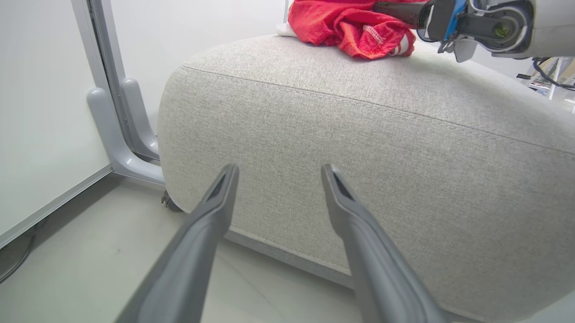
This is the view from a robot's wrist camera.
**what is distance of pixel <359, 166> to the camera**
Roughly 21.1 cm.

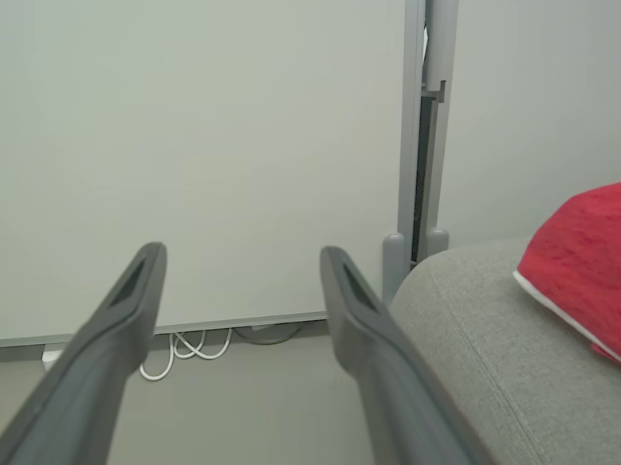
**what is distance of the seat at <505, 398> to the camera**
Roughly 29.5 cm.

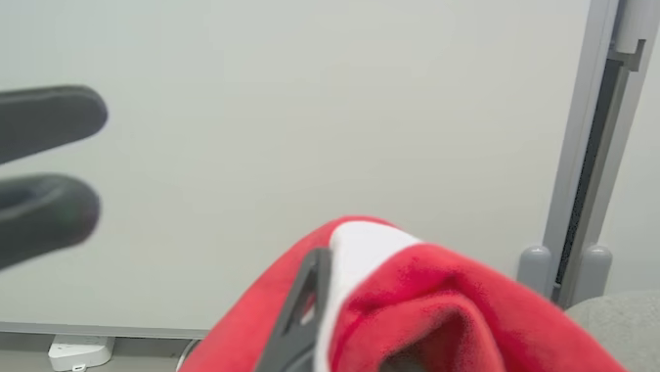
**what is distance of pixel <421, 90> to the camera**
Roughly 55.6 cm.

